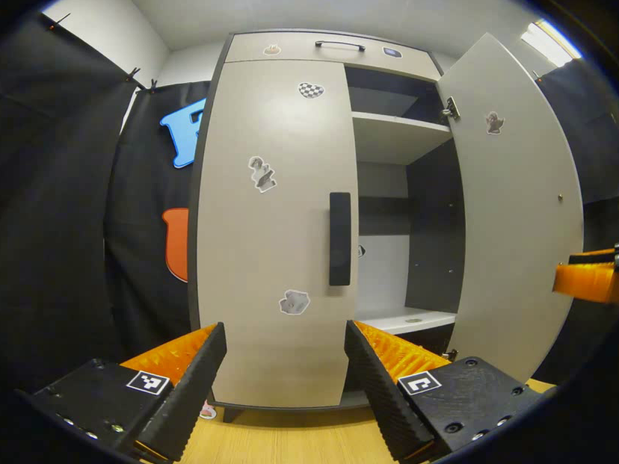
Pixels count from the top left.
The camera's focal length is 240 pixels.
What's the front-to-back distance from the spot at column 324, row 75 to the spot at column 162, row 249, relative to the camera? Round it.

36 cm.

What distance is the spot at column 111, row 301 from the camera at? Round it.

I'd say 63 cm.

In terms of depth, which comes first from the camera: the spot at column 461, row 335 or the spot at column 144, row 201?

The closer one is the spot at column 461, row 335.

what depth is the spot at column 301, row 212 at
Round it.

Close to 36 cm.

